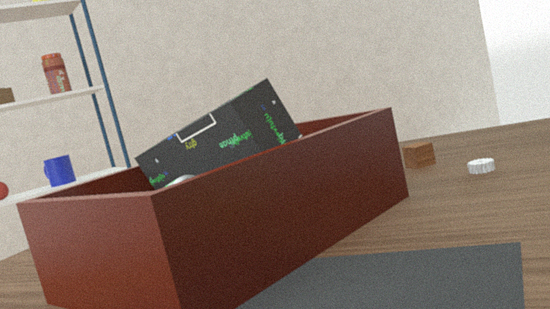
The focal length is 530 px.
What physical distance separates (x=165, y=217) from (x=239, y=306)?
0.364 ft

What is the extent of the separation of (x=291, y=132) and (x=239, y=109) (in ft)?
0.238

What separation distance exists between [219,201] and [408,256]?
18.1 centimetres

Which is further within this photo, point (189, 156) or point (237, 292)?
point (189, 156)

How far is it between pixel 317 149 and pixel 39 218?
30.0 cm

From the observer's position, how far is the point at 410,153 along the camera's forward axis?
859mm

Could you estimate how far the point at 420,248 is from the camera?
502mm

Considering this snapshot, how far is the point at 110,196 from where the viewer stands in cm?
45.4

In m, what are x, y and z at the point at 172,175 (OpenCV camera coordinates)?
(-0.125, 0.026, 0.653)

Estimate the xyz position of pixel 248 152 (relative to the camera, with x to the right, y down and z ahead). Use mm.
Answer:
(-28, -2, 560)

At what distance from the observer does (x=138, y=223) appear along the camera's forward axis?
42.8 centimetres

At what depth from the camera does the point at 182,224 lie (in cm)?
42.7

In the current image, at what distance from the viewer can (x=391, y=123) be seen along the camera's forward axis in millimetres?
679

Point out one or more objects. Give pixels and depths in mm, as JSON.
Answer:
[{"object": "gear", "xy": [481, 165], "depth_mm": 729}, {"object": "box", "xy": [221, 137], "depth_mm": 572}, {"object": "cube", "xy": [418, 155], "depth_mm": 848}]

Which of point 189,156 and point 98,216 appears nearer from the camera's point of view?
point 98,216

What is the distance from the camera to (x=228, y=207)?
1.523ft

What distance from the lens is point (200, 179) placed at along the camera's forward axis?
1.457 ft
